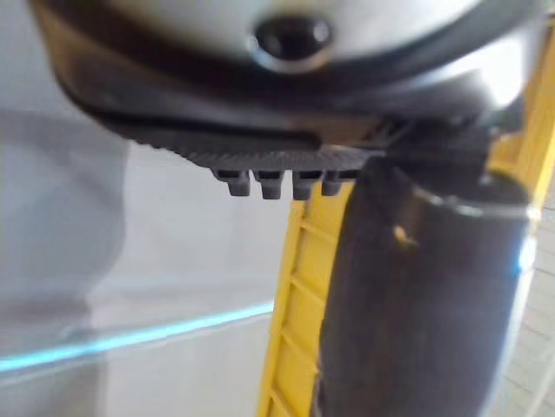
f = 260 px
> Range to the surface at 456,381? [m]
0.063 meters
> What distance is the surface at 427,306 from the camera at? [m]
0.063 meters
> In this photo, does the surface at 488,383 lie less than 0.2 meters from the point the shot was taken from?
Yep
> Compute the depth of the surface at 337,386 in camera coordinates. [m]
0.079 meters
